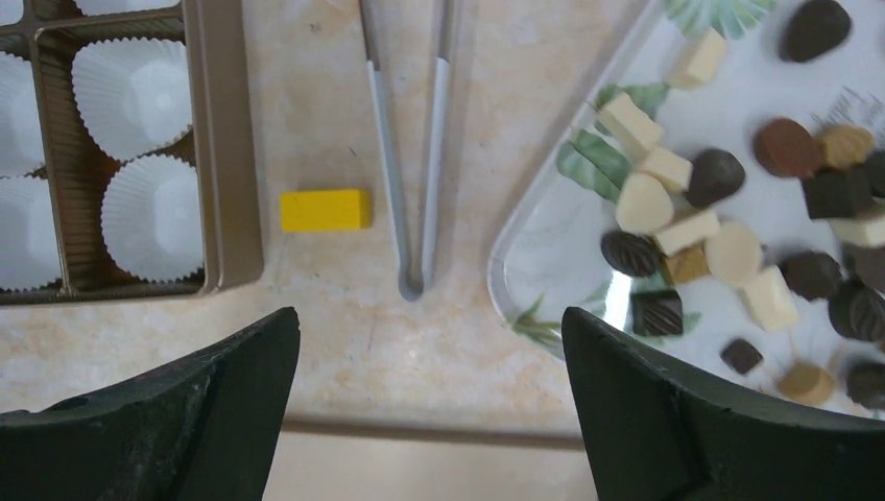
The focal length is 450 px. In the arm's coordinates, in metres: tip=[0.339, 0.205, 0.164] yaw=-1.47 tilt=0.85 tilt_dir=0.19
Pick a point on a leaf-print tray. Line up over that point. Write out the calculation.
Leaf-print tray: pixel (551, 273)
Spot straight below the gripper: (457, 280)
Error right in the image ≈ 0.060 m
Error up in the image ≈ 0.005 m
Image right, in the arm's axes = (cos(yaw), sin(yaw)) = (cos(-1.47), sin(-1.47)) = (0.101, -0.995)
Image up, in the arm's axes = (-sin(yaw), cos(yaw)) = (0.995, 0.101)
Move = error right · image right + error up · image up = 0.060 · (0.101, -0.995) + 0.005 · (0.995, 0.101) = (0.011, -0.059) m
New position = tip + move = (0.339, 0.205) + (0.011, -0.059) = (0.350, 0.146) m
Length of the move = √(0.011² + (-0.059)²) = 0.060 m
Already lined up (within 0.02 m)? 0.060 ≥ 0.02, so no
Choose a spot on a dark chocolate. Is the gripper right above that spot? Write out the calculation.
Dark chocolate: pixel (655, 307)
Spot straight below the gripper: (457, 280)
Error right in the image ≈ 0.119 m
Error up in the image ≈ -0.013 m
Image right, in the arm's axes = (cos(yaw), sin(yaw)) = (cos(-1.47), sin(-1.47)) = (0.101, -0.995)
Image up, in the arm's axes = (-sin(yaw), cos(yaw)) = (0.995, 0.101)
Move = error right · image right + error up · image up = 0.119 · (0.101, -0.995) + (-0.013) · (0.995, 0.101) = (-0.001, -0.120) m
New position = tip + move = (0.339, 0.205) + (-0.001, -0.120) = (0.338, 0.085) m
Length of the move = √((-0.001)² + (-0.120)²) = 0.120 m
Lined up (within 0.02 m)? 0.120 ≥ 0.02, so no
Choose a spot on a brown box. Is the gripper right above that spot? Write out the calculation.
Brown box: pixel (53, 30)
Spot straight below the gripper: (457, 280)
Error right in the image ≈ -0.230 m
Error up in the image ≈ 0.145 m
Image right, in the arm's axes = (cos(yaw), sin(yaw)) = (cos(-1.47), sin(-1.47)) = (0.101, -0.995)
Image up, in the arm's axes = (-sin(yaw), cos(yaw)) = (0.995, 0.101)
Move = error right · image right + error up · image up = -0.230 · (0.101, -0.995) + 0.145 · (0.995, 0.101) = (0.121, 0.243) m
New position = tip + move = (0.339, 0.205) + (0.121, 0.243) = (0.460, 0.448) m
Length of the move = √(0.121² + 0.243²) = 0.271 m
Lined up (within 0.02 m)? 0.271 ≥ 0.02, so no
